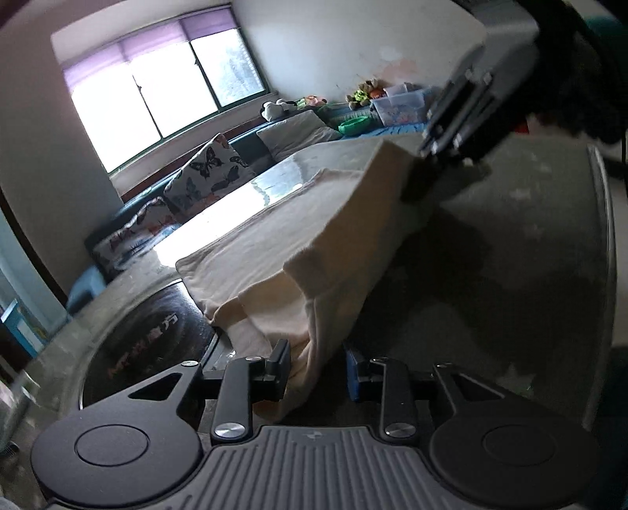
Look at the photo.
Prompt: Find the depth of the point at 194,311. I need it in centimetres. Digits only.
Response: 30.4

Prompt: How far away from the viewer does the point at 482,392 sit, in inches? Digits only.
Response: 2.9

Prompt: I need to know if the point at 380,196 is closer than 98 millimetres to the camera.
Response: no

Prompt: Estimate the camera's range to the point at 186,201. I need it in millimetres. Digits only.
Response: 1886

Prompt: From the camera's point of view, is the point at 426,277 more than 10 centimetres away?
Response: yes

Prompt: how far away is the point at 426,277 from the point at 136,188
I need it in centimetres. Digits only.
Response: 255.3

